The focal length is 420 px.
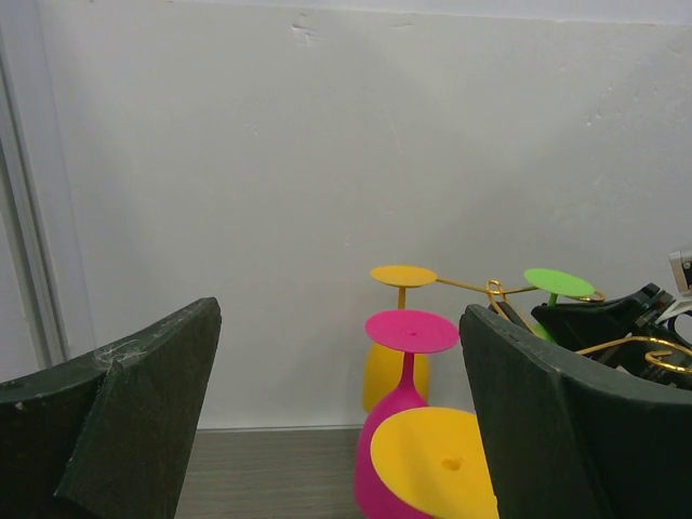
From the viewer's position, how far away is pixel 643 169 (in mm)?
587

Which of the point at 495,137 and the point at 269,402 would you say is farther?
the point at 269,402

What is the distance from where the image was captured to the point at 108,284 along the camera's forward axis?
1.942 ft

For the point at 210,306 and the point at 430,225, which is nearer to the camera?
the point at 210,306

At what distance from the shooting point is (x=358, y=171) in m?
0.567

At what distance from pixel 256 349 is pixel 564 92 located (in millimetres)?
557

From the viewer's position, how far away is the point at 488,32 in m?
0.526

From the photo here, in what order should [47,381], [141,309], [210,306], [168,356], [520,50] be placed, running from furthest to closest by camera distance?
[141,309], [520,50], [210,306], [168,356], [47,381]

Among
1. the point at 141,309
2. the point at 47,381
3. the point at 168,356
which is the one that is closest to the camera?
the point at 47,381

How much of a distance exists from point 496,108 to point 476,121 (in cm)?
3.1

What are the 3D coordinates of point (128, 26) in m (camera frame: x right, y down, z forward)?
(-0.260, -0.279, 0.499)

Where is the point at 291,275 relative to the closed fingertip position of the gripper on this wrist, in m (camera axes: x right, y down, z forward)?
(-0.076, 0.003, 0.456)

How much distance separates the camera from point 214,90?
0.526m

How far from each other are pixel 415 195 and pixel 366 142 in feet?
0.324

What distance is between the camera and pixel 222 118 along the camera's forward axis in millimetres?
536

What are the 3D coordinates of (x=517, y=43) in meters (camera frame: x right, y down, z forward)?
(0.216, -0.275, 0.531)

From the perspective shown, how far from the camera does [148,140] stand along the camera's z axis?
538 mm

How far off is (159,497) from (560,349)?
10.4cm

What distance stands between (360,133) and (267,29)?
0.548 ft

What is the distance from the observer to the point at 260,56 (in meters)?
0.518

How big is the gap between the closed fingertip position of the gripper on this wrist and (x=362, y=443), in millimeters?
251

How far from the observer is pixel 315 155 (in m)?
0.557

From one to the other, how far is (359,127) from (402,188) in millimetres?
100

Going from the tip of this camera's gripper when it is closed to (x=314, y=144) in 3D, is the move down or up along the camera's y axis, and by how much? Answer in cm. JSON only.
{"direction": "up", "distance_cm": 16.9}

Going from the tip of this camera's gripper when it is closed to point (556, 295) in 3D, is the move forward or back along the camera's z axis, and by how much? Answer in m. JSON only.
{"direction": "forward", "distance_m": 0.323}

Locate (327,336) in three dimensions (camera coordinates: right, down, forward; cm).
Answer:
(-2.9, 11.4, 63.7)

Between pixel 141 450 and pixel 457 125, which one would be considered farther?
pixel 457 125
